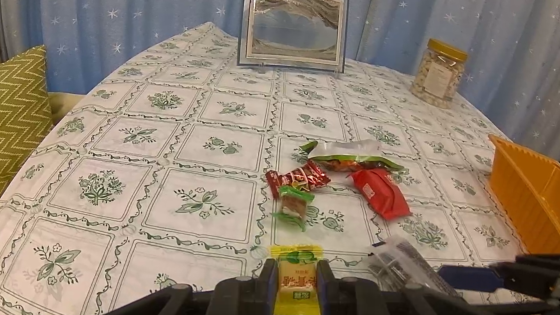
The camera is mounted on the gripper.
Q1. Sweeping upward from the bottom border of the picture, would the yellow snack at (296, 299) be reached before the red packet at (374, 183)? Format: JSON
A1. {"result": "yes"}

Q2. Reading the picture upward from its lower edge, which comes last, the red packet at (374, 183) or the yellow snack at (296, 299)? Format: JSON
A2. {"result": "the red packet"}

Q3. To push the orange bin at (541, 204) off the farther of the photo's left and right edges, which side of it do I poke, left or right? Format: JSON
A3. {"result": "right"}

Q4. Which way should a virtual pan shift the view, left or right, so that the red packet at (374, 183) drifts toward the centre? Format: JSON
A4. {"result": "right"}

